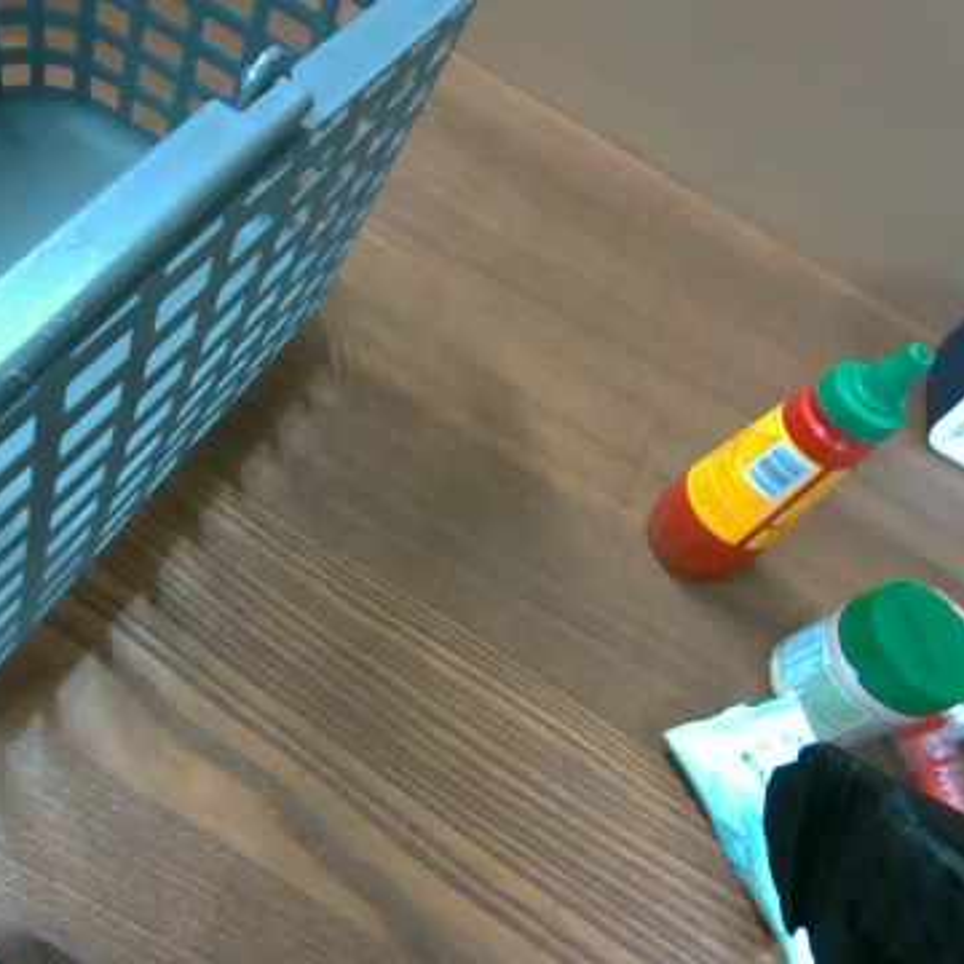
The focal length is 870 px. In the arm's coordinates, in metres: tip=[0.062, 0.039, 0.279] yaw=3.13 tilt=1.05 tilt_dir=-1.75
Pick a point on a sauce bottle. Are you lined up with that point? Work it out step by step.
Sauce bottle: at (764, 477)
Where the gripper would land if it went straight down: below the image
Error right in the image ≈ 0.266 m
Error up in the image ≈ 0.217 m
Image right, in the arm's axes = (cos(yaw), sin(yaw)) = (cos(3.13), sin(3.13)) = (-1.000, 0.012)
Image up, in the arm's axes = (-sin(yaw), cos(yaw)) = (-0.012, -1.000)
Move = error right * image right + error up * image up = 0.266 * (-1.000, 0.012) + 0.217 * (-0.012, -1.000) = (-0.269, -0.214) m
Goal = tip + move = (0.062, 0.039) + (-0.269, -0.214) = (-0.207, -0.175) m
Distance to move = sqrt((-0.269)^2 + (-0.214)^2) = 0.344 m
Lined up (within 0.02 m)? 0.344 >= 0.02, so no
